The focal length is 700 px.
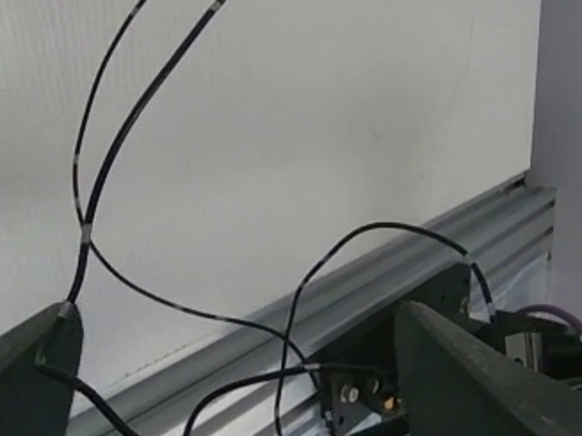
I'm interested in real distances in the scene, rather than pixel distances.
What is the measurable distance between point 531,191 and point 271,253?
42.3 centimetres

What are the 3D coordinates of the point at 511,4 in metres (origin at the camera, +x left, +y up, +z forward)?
(-0.179, 0.177, 0.593)

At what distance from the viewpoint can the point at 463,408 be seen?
108 millimetres

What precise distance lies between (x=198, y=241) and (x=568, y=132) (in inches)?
20.39

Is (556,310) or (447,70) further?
(556,310)

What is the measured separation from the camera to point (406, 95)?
487 mm

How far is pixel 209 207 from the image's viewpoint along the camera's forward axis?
35.7 centimetres

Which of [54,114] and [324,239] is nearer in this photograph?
[54,114]

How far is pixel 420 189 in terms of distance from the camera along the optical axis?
1.729ft

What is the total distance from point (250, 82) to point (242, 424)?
0.20 m

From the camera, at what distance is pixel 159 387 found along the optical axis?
0.35 meters

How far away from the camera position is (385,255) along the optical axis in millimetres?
508

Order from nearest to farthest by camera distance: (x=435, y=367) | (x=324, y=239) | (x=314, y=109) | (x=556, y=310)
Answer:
(x=435, y=367)
(x=314, y=109)
(x=324, y=239)
(x=556, y=310)

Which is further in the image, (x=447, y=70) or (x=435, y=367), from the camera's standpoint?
(x=447, y=70)

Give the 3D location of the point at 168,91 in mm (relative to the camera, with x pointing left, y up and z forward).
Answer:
(60, 59, 324)

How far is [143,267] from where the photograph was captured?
1.082ft

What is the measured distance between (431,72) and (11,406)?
1.469 ft

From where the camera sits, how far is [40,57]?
27.1 centimetres

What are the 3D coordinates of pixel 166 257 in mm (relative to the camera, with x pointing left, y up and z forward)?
(64, -19, 340)

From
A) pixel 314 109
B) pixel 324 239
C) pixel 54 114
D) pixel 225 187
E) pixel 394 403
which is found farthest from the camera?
pixel 394 403

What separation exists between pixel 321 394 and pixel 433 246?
16.9 cm

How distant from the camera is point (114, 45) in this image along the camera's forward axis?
296 millimetres

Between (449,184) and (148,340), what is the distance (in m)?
0.31
